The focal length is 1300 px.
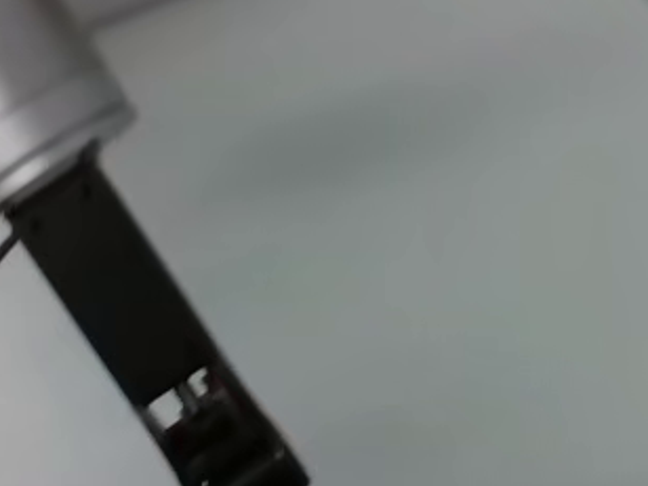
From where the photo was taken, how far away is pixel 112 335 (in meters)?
0.260

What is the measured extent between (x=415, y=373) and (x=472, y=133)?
0.437 feet

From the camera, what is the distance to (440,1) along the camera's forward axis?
0.680 metres

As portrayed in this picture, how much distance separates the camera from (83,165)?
0.255 meters

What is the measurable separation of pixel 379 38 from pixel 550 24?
84 mm

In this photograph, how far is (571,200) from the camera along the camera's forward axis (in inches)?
23.69

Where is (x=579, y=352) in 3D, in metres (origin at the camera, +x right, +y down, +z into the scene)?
(0.105, 0.046, 0.552)

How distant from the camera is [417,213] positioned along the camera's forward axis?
1.981 feet

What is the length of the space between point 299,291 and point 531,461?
0.130 metres

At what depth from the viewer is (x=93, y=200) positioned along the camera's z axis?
9.98 inches

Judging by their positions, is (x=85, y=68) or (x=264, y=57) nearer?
(x=85, y=68)

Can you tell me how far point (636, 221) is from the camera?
1.945 feet

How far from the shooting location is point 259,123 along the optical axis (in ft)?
2.107

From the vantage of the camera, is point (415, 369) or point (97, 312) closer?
point (97, 312)

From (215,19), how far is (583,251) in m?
0.229

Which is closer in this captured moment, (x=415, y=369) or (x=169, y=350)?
(x=169, y=350)

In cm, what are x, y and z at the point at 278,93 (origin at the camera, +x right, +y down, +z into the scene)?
(-2.2, -7.4, 65.0)

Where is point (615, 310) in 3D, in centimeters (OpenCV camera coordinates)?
(12.2, 2.9, 56.4)

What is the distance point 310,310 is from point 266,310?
20mm

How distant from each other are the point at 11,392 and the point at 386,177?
199 millimetres

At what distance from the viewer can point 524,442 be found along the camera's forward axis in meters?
0.525
